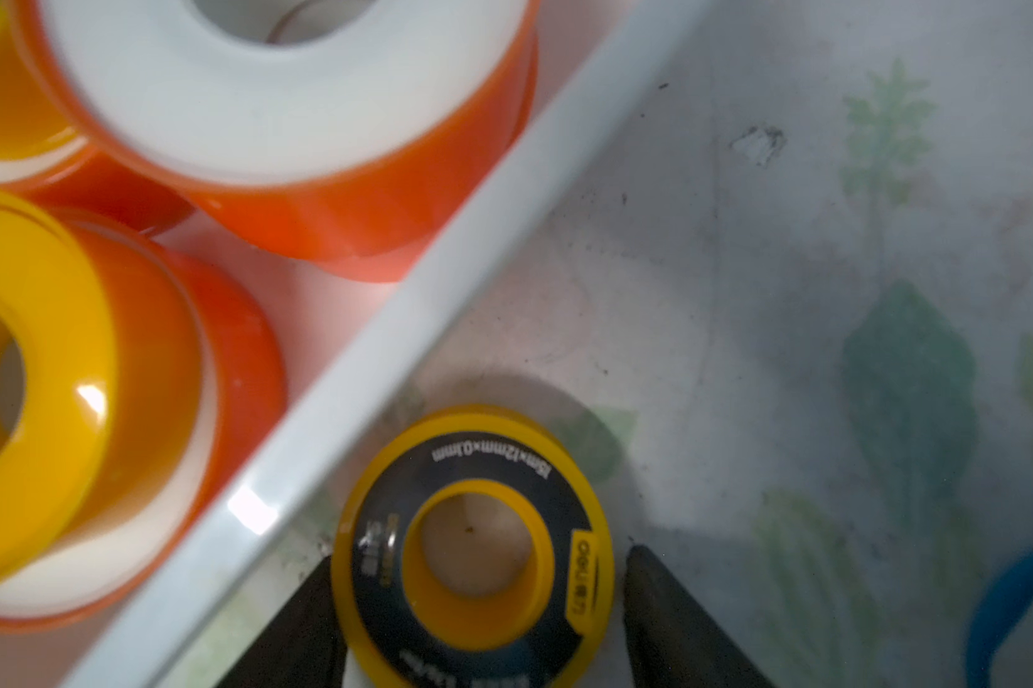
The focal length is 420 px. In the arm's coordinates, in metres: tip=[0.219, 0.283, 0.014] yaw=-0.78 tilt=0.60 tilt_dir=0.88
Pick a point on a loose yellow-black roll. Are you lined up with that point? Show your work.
Loose yellow-black roll: pixel (492, 457)
Where the gripper would land if lowered vertically: (476, 563)
Error right in the picture ≈ 0.004 m
Error up in the picture ≈ 0.025 m
Picture right, in the arm's axes = (cos(yaw), sin(yaw)) = (cos(-0.78), sin(-0.78)) = (0.711, -0.703)
Picture up, in the arm's axes = (-sin(yaw), cos(yaw)) = (0.703, 0.711)
Move = error right * picture right + error up * picture up = 0.004 * (0.711, -0.703) + 0.025 * (0.703, 0.711) = (0.020, 0.015) m
Goal = tip + move = (0.219, 0.283) + (0.020, 0.015) = (0.239, 0.298) m
Length of the move = sqrt(0.020^2 + 0.015^2) = 0.025 m
Lined up (within 0.02 m)? 0.025 >= 0.02, so no
